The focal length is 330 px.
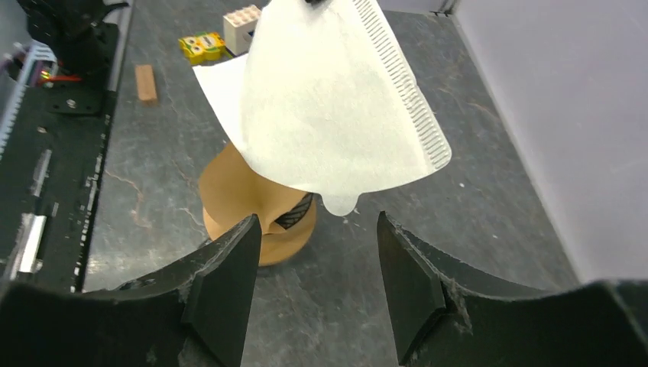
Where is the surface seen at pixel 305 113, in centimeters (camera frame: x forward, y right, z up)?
(14.6, -0.8, 3.1)

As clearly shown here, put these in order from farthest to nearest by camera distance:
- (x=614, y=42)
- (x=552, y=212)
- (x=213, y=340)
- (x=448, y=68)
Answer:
(x=448, y=68) → (x=552, y=212) → (x=614, y=42) → (x=213, y=340)

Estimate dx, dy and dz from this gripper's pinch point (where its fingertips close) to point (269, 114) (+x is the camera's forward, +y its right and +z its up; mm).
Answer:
(9, -24, 51)

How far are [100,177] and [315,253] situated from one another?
0.310m

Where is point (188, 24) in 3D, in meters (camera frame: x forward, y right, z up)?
(0.613, -0.251, 0.299)

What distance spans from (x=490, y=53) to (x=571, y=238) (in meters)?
0.421

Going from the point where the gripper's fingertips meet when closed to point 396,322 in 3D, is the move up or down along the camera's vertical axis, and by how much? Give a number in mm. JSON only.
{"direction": "down", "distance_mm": 32}

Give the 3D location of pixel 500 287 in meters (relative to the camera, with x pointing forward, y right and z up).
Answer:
(0.071, 0.038, -0.022)

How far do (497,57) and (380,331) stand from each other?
62.1cm

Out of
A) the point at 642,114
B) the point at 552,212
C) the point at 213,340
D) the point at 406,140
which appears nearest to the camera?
the point at 213,340

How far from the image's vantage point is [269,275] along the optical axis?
429 millimetres

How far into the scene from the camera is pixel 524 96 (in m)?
0.645

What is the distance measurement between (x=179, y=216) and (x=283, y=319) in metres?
0.193

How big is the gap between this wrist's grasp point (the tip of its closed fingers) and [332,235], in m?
0.330

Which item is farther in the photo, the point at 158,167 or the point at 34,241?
the point at 158,167

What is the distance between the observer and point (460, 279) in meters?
0.077

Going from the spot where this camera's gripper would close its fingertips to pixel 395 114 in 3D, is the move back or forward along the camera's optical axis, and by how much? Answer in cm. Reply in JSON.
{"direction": "back", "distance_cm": 3.0}

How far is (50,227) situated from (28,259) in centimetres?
4.1

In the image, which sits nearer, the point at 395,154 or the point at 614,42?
the point at 395,154

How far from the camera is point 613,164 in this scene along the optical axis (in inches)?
19.67

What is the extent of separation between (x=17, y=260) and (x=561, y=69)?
0.845 m

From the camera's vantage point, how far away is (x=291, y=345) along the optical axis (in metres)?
0.395

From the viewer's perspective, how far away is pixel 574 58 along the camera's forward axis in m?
0.554

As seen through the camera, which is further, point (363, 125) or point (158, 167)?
point (158, 167)

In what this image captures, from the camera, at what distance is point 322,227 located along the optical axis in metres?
0.476

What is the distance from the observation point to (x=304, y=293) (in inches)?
16.83

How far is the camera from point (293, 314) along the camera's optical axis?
412 mm
